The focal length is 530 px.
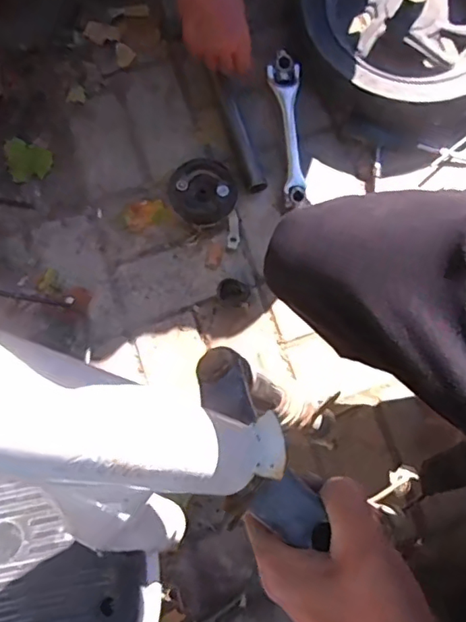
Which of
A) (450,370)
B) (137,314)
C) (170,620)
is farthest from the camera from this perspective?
(137,314)

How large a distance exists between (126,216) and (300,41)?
1.191 feet

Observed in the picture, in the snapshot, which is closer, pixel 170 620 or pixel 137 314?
pixel 170 620

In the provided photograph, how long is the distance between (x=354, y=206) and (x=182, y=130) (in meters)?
0.417

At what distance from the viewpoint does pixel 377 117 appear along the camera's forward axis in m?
0.770

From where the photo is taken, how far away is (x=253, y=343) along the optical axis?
772 millimetres

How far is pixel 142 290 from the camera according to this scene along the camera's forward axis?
0.792m

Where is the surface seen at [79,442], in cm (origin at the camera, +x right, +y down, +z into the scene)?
(-4.3, 3.7, 15.2)

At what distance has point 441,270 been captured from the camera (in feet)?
1.467

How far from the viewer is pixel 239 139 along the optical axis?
0.805 metres

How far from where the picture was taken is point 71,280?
31.52 inches

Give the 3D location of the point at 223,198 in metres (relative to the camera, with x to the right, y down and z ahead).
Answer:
(-0.013, -0.163, 0.770)

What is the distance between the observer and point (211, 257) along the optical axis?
0.791 meters

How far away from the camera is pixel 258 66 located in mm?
814

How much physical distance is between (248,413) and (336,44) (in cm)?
66.9

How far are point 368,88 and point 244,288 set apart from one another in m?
0.342

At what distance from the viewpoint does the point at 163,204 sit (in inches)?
31.87

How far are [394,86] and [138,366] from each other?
21.59 inches

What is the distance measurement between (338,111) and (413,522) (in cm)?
60.6

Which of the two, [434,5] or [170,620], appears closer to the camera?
[170,620]

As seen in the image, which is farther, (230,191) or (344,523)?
(230,191)

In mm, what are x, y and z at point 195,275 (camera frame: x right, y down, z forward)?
(-56, -53, 792)

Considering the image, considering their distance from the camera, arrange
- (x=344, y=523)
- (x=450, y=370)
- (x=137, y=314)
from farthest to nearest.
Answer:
(x=137, y=314) → (x=450, y=370) → (x=344, y=523)
